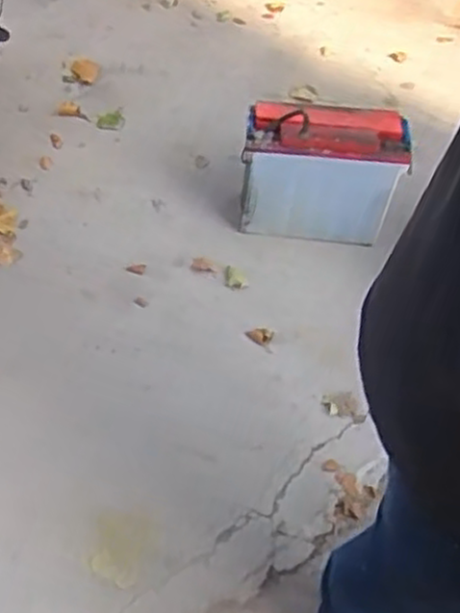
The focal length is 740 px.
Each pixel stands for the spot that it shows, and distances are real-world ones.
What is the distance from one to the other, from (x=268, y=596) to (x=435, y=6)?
77.65 inches

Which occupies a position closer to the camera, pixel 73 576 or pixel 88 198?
pixel 73 576

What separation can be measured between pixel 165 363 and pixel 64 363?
22.3cm

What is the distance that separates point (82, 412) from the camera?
60.19 inches

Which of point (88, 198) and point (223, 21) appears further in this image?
point (223, 21)

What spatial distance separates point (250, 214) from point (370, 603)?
41.31 inches

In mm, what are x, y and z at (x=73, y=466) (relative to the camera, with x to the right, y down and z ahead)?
(-313, 320, 1447)

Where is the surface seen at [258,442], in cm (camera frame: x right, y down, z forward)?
(5.2, 27.3, 151.8)

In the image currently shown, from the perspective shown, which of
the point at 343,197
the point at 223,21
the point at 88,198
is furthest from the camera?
the point at 223,21

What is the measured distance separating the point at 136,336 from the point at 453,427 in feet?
3.65

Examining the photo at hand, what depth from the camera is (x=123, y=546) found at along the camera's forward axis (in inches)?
52.96

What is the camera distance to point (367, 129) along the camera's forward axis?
1.69m

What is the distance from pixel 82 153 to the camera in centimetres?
207.7

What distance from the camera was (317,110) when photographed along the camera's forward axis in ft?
5.68

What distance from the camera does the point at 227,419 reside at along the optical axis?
1549 mm

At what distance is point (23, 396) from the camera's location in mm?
1545

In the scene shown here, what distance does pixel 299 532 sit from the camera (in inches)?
55.81

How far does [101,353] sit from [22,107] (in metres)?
0.92

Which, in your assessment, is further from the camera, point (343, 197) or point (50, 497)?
point (343, 197)

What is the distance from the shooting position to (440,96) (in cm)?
219.7

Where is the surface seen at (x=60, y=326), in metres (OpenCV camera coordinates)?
(-0.390, 0.046, 1.654)

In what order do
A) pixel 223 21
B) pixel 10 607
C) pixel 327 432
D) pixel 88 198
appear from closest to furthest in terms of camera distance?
pixel 10 607, pixel 327 432, pixel 88 198, pixel 223 21

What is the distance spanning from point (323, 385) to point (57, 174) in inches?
37.91
